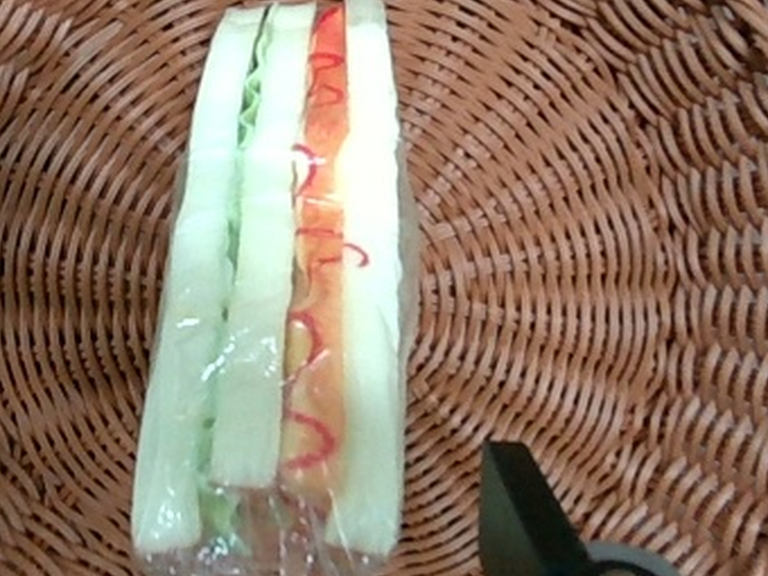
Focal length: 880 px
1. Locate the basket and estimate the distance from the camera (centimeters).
<629, 73>, 26.3 cm
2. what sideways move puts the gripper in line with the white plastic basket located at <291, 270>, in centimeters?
Can't see any white plastic basket.
